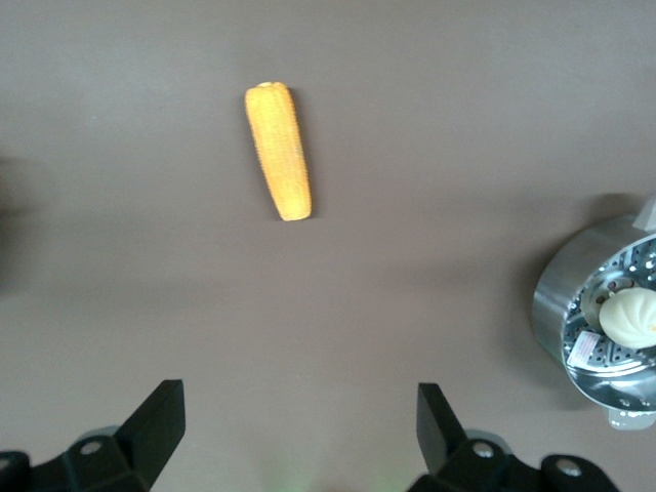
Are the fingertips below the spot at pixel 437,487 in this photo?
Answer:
no
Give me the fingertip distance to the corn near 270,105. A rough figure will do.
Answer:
34cm
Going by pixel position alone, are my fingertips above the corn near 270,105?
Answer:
no
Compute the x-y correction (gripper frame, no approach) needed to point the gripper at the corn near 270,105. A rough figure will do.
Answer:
left 5cm / up 18cm
